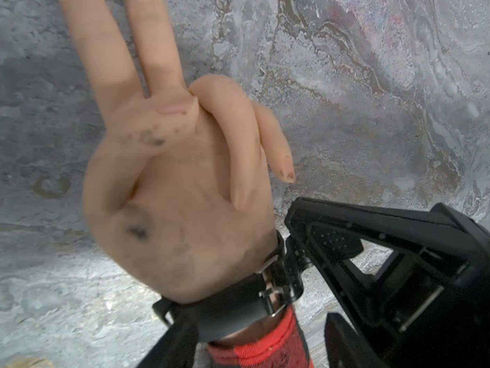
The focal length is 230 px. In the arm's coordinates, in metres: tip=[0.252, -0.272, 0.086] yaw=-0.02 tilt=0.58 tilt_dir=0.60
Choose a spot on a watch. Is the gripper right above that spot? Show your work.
Watch: pixel (242, 304)
Where the gripper would land: (243, 303)
Offset right in the image ≈ -0.001 m
Offset up in the image ≈ -0.001 m
Image right, in the arm's axes = (cos(yaw), sin(yaw)) = (cos(-0.02), sin(-0.02)) = (1.000, -0.020)
Image up, in the arm's axes = (-sin(yaw), cos(yaw)) = (0.020, 1.000)
Move = offset right * image right + offset up * image up = -0.001 * (1.000, -0.020) + (-0.001) * (0.020, 1.000) = (-0.001, -0.001) m
Target = tip + move = (0.252, -0.272) + (-0.001, -0.001) = (0.251, -0.273) m
Length of the move = sqrt((-0.001)^2 + (-0.001)^2) = 0.001 m
Lined up (within 0.02 m)? 0.001 < 0.02, so yes
